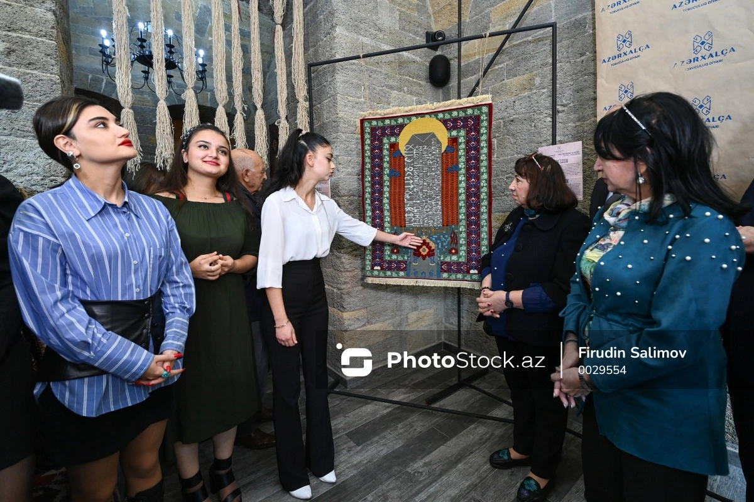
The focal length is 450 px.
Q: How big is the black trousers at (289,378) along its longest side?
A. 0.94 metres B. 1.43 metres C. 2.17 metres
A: A
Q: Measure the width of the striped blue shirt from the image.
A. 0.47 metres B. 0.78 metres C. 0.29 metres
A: A
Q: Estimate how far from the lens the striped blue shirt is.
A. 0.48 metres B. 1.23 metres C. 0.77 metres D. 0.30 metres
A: B
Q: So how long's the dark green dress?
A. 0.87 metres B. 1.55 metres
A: A
